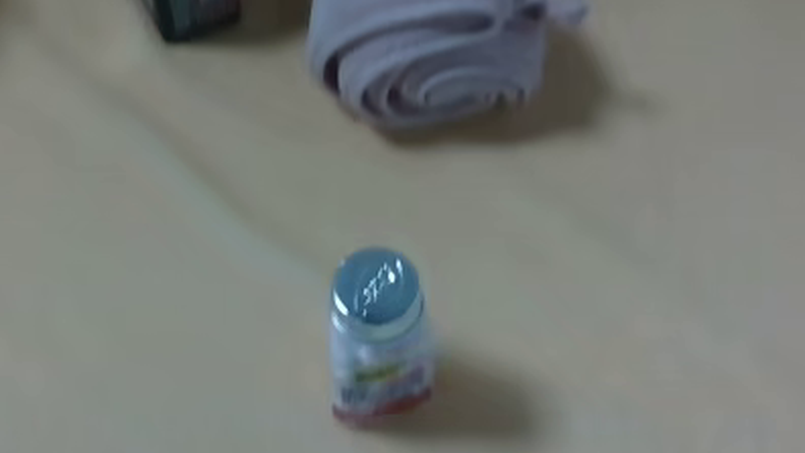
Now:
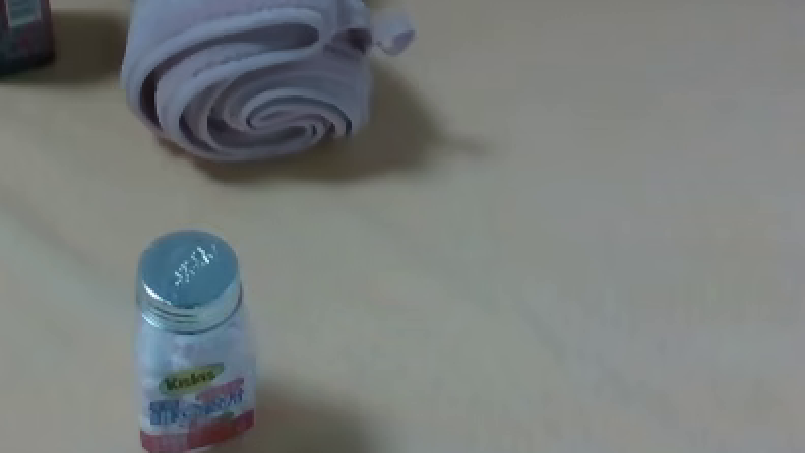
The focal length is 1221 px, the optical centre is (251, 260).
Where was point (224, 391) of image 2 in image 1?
[406, 378]
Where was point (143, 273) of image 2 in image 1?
[336, 287]
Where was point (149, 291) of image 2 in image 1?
[342, 305]
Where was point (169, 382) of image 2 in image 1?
[359, 376]
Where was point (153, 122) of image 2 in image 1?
[335, 93]
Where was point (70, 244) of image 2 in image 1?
[262, 212]
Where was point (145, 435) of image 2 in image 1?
[336, 409]
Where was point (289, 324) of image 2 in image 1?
[463, 292]
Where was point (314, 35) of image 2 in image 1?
[490, 20]
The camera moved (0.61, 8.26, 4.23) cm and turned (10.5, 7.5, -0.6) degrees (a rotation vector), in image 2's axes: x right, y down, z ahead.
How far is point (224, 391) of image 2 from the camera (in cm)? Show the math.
In image 1: (406, 378)
Lens distortion: small
With the camera's turn undone = (406, 378) rotated by (-10.5, -7.5, 0.6) degrees = (245, 610)
Parallax in y = 610 − 391 = 219 px
Pixels from centre = 610 − 260 = 350 px
Depth = (focal length × move down − pixels from centre × move ahead) ÷ parallax = (1221 × 8.26 − 350 × 4.23) ÷ 219 = (10085.46 − 1480.5) ÷ 219 = 8604.96 ÷ 219 = 39.3 cm
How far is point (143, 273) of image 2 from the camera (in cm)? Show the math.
In image 1: (336, 287)
Lens distortion: small
With the camera's turn undone = (336, 287) rotated by (-10.5, -7.5, 0.6) degrees = (174, 515)
Parallax in y = 515 − 273 = 242 px
Pixels from centre = 515 − 260 = 255 px
Depth = (focal length × move down − pixels from centre × move ahead) ÷ parallax = (1221 × 8.26 − 255 × 4.23) ÷ 242 = (10085.46 − 1078.65) ÷ 242 = 9006.81 ÷ 242 = 37.2 cm
